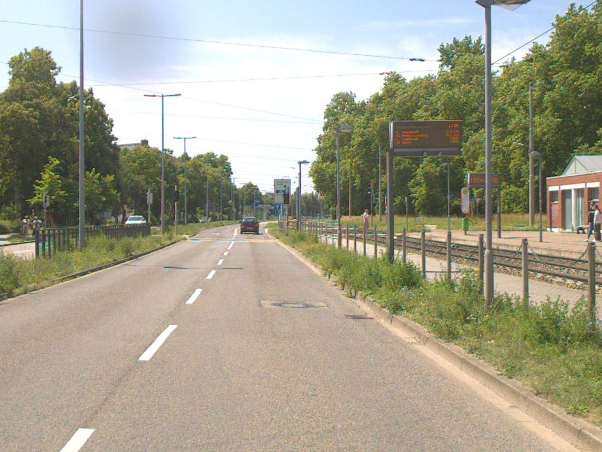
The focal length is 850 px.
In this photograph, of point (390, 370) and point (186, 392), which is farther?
point (390, 370)

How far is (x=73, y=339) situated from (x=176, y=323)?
1.91 meters

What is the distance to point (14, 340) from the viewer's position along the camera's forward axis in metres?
10.6

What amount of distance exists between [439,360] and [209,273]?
15223 millimetres

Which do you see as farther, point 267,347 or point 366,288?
point 366,288

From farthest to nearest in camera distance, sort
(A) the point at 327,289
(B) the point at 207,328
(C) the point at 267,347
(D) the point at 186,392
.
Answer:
(A) the point at 327,289 → (B) the point at 207,328 → (C) the point at 267,347 → (D) the point at 186,392

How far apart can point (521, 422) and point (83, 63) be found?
75.9ft

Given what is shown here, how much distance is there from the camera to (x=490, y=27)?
10976mm

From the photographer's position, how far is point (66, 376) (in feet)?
27.1

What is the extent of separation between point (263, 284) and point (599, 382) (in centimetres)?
1408

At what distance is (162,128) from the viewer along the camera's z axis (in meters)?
53.1

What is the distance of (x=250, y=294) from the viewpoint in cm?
1727

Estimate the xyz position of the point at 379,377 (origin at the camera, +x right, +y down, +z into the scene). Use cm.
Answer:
(77, 142, 842)

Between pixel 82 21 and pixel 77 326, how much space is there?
17022mm

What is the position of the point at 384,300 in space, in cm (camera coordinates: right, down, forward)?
(140, 119, 1429)

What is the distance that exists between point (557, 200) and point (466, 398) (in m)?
48.1

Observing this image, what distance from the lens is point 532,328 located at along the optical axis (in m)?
9.00

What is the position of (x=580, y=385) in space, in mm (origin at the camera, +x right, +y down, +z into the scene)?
(2208, 1200, 6790)

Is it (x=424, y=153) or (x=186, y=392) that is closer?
(x=186, y=392)

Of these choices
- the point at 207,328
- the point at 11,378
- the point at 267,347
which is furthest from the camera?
the point at 207,328

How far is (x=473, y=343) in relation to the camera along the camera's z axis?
9511 mm

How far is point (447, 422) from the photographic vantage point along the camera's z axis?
6468 mm

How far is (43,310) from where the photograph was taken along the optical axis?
46.2 ft
